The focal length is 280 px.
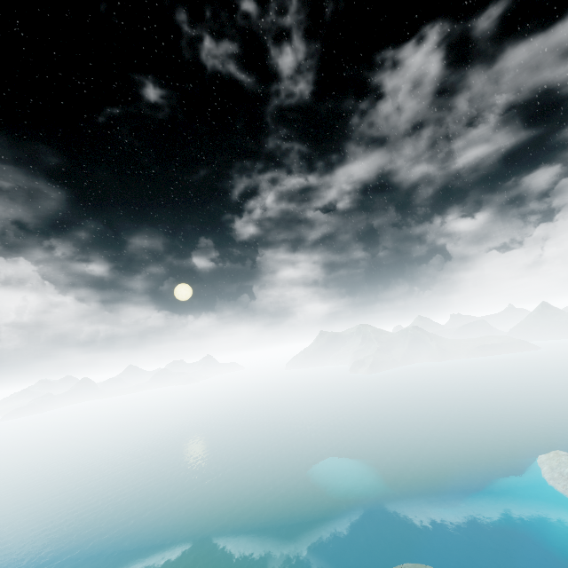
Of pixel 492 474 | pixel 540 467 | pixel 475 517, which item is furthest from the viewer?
pixel 492 474

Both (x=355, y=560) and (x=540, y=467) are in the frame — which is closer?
(x=355, y=560)

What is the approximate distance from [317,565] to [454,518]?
100 ft

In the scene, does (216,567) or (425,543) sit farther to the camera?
(216,567)

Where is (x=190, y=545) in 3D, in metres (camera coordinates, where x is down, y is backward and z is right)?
(64.13, -69.69, -22.98)

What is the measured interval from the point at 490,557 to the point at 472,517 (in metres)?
7.18

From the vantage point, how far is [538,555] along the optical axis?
161 feet

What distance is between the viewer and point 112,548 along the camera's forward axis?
73.6 meters

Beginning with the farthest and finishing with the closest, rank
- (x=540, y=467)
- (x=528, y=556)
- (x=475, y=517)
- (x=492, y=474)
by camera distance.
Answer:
(x=492, y=474), (x=540, y=467), (x=475, y=517), (x=528, y=556)

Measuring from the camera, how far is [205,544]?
7050cm

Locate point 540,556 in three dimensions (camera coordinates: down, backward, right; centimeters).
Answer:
(4654, -4859, 4396)

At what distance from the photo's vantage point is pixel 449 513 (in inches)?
2421

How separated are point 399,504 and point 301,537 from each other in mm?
25297

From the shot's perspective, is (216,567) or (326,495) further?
(326,495)

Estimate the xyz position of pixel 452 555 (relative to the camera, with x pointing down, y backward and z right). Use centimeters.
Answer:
(5191, -5438, 3220)

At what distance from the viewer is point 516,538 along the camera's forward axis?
174ft

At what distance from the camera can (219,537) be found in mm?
78375

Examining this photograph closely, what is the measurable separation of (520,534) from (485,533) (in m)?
5.72

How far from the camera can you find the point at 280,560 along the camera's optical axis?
206 feet

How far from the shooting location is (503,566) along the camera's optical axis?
50.8 m

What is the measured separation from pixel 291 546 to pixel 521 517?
48.5m

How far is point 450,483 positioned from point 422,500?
12443 millimetres

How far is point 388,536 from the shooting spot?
63.8 meters
